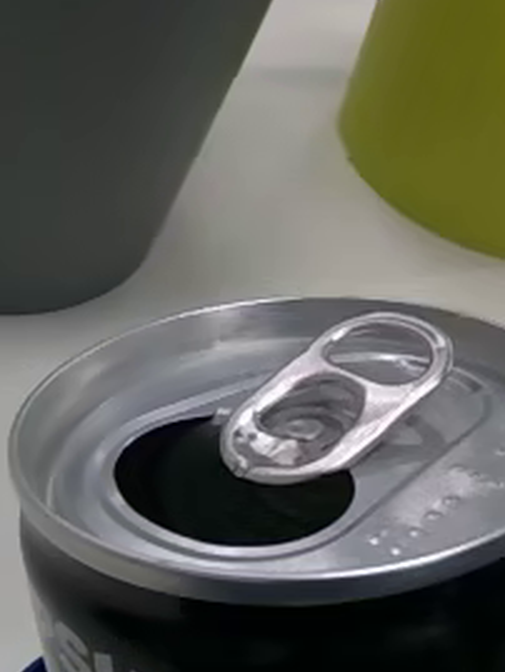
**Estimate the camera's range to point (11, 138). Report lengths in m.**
0.314 metres.

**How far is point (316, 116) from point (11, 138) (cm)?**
27.1 centimetres.

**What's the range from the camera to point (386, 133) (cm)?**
50.2 centimetres.

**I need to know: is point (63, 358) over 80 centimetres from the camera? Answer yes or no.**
No.

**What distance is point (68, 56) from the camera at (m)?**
0.291 metres.

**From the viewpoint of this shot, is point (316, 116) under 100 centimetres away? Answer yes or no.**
Yes.

